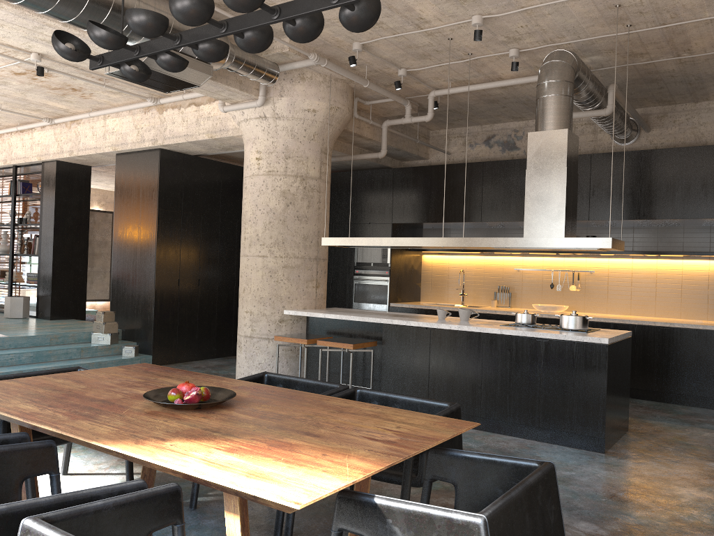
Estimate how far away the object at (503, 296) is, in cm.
937.3
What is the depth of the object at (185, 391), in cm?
299.5
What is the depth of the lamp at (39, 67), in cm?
674.6
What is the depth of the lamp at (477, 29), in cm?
564.0
